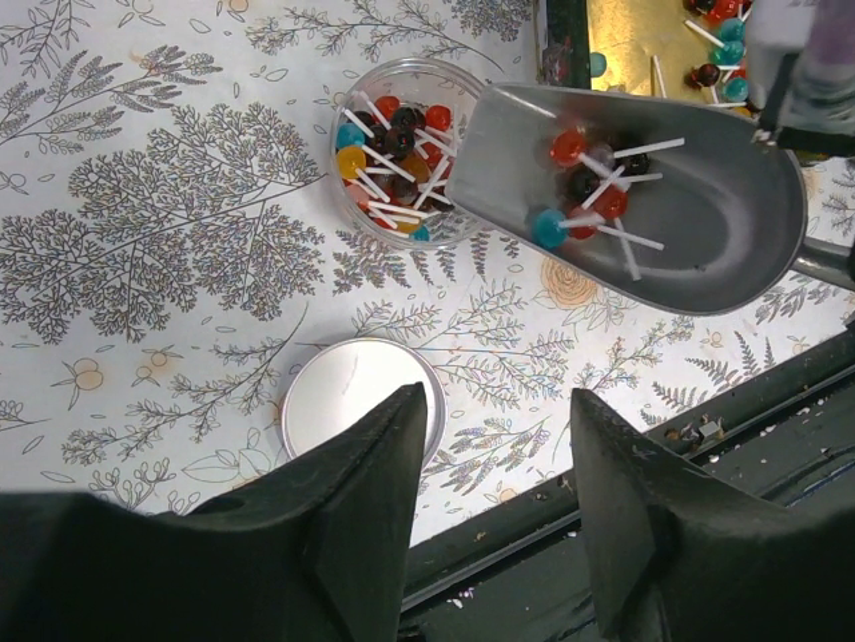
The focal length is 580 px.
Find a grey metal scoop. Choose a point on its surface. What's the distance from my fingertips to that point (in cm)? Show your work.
Where the fingertips would meet: pixel (493, 399), depth ~ 14.9 cm
Grey metal scoop: pixel (722, 210), depth ~ 24.8 cm
Ahead = object depth - fingertip depth = 24.8 - 14.9 = 9.9 cm
Right of the fingertips ~ 9.7 cm
Down from the fingertips ~ -6.9 cm
Distance = sqrt(ahead**2 + right**2 + down**2) = sqrt(9.9**2 + 9.7**2 + (-6.9)**2) = 15.5 cm
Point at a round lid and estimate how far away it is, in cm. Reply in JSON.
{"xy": [356, 373], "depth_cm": 30.7}
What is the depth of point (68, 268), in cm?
26.2
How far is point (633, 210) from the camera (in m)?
0.25
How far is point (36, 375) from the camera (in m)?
0.26
